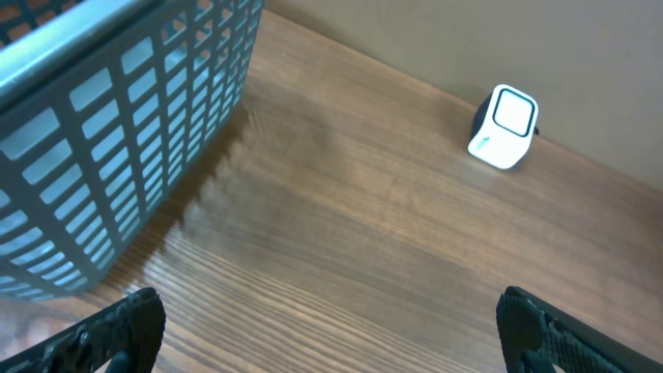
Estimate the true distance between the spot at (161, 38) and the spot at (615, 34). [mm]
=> 670
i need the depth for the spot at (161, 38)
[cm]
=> 20.6
